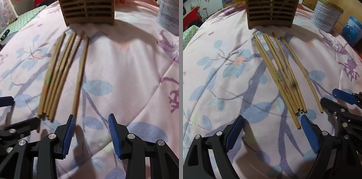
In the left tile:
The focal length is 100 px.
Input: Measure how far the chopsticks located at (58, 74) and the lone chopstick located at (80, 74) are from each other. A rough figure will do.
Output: around 40mm
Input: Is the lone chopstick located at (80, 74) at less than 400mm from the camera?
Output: yes
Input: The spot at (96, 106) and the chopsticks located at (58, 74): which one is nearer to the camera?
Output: the spot at (96, 106)
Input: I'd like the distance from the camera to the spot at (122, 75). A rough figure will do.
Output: around 154mm
